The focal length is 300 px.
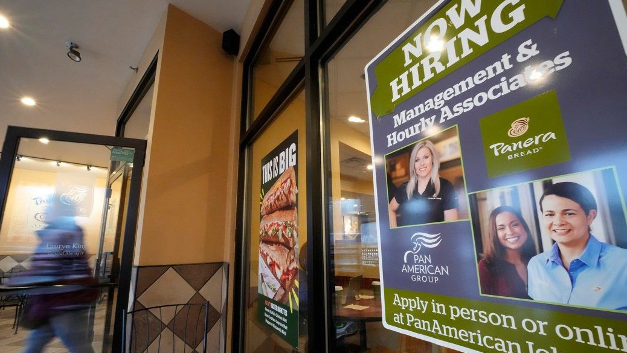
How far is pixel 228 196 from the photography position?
275cm

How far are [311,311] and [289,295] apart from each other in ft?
1.21

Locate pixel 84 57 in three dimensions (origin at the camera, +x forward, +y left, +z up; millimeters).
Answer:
(3479, 2699, 1403)

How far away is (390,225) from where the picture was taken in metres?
1.07

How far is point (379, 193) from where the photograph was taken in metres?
1.13

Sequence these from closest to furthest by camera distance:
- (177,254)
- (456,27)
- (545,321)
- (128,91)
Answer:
(545,321) → (456,27) → (177,254) → (128,91)

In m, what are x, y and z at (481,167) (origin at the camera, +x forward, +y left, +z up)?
(0.80, -0.45, 0.02)

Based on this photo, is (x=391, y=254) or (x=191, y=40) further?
(x=191, y=40)

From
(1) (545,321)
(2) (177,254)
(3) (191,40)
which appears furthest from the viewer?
(3) (191,40)

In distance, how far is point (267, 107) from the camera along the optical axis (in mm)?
2234

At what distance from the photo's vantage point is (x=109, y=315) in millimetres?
2660

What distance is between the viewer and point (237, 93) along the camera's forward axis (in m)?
2.96

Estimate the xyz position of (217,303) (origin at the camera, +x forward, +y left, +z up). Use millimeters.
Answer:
(2510, 816, -1076)

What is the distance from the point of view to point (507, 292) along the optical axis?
0.72m

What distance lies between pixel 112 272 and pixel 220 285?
3.22ft

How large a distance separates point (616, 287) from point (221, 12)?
3273mm

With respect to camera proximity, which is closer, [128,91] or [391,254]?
[391,254]

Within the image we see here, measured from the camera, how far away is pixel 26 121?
16.9ft

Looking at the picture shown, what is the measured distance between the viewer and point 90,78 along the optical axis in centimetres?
392

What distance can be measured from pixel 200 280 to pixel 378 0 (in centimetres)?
234

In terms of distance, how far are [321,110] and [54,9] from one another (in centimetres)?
307

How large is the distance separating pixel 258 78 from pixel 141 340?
2346mm

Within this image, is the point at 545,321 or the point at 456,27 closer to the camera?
the point at 545,321
